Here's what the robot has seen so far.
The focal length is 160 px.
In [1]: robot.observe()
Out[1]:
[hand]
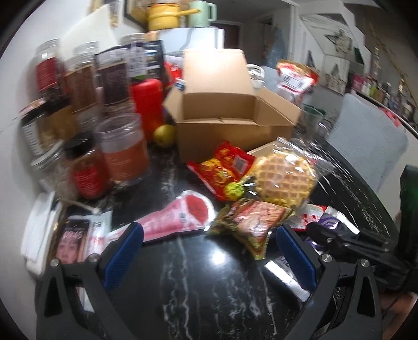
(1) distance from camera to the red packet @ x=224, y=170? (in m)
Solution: 0.258 m.
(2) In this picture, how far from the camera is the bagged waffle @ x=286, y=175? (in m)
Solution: 0.209 m.
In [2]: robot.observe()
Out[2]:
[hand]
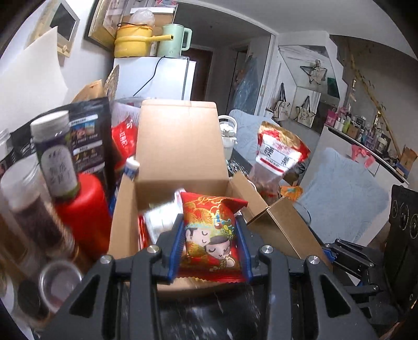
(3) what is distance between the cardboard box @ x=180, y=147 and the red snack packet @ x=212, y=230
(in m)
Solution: 0.329 m.
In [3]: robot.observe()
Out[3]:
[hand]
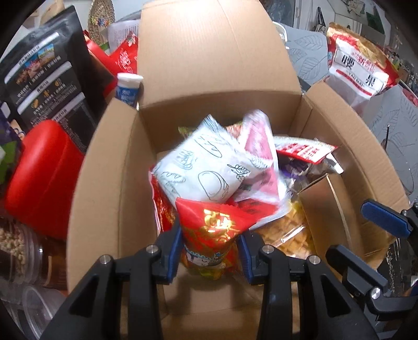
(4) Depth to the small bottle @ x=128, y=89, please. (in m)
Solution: 0.152 m.
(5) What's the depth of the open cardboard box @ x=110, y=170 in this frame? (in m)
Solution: 0.113 m.
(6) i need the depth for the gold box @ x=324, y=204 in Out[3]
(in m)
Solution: 0.130 m.
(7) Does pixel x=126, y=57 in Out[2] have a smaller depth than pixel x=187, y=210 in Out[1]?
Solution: No.
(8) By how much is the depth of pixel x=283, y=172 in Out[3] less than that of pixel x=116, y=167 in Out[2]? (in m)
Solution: 0.161 m.
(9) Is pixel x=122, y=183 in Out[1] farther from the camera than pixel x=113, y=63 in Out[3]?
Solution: Yes.
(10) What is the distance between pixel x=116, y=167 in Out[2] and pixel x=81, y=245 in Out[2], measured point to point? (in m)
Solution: 0.194 m.
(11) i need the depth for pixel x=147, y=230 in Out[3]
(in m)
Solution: 0.149 m.
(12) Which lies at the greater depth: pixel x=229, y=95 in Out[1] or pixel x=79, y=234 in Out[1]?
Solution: Pixel x=229, y=95 in Out[1].
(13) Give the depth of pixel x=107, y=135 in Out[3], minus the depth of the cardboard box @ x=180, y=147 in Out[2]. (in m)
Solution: -0.275 m.
